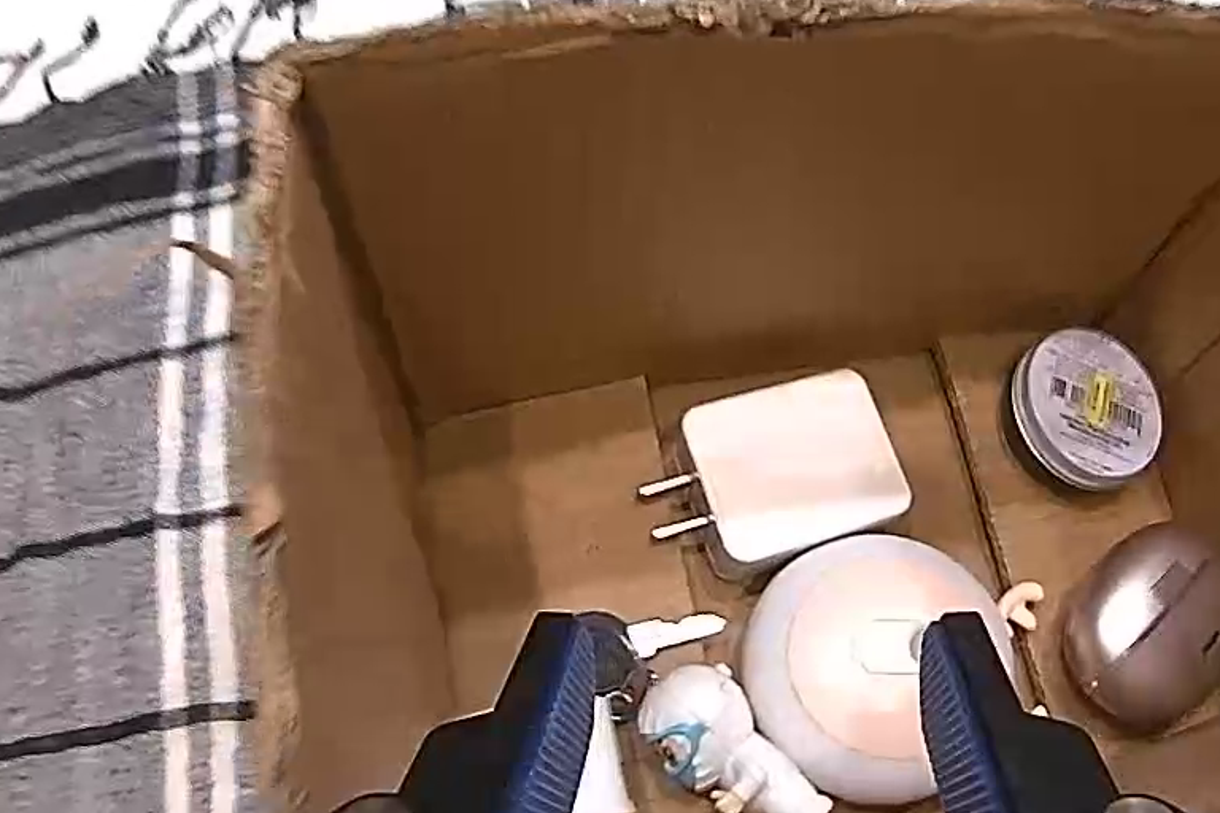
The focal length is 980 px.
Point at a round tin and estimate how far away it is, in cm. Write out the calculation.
Location: (1085, 408)
Edges: (1033, 346), (1132, 478)
Size in the image = sqrt((1132 - 1033)**2 + (478 - 346)**2) = 165 px
Physical size ~ 4.9 cm
Depth = focal length * physical size / size in the image = 980 * 4.9 / 165 = 29.1 cm
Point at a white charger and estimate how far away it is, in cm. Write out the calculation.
Location: (793, 464)
Edges: (734, 394), (799, 554)
Size in the image = sqrt((799 - 734)**2 + (554 - 394)**2) = 173 px
Physical size ~ 4.6 cm
Depth = focal length * physical size / size in the image = 980 * 4.6 / 173 = 26.1 cm
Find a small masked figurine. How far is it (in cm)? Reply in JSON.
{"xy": [728, 743], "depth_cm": 22.0}
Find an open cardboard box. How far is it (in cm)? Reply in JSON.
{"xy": [768, 13], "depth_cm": 16.7}
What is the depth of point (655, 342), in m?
0.262
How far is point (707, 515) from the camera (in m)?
0.253
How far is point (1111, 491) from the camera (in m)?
0.291
